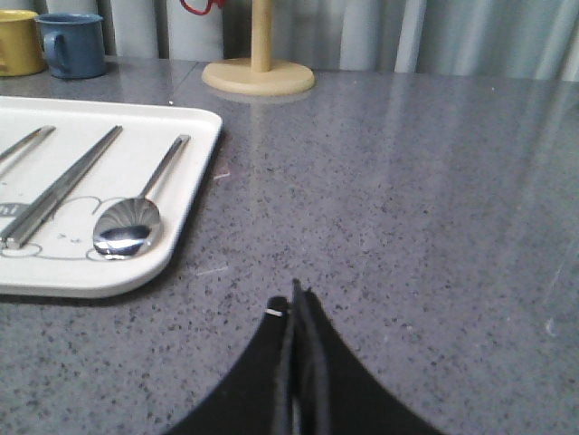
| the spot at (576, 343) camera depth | 8.5 inches |
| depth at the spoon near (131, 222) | 10.5 inches |
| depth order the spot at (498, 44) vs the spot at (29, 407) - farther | the spot at (498, 44) |
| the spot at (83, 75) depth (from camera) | 21.8 inches |
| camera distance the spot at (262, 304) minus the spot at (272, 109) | -10.5 inches |
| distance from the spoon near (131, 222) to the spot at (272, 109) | 10.6 inches |
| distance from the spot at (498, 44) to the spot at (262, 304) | 24.9 inches |
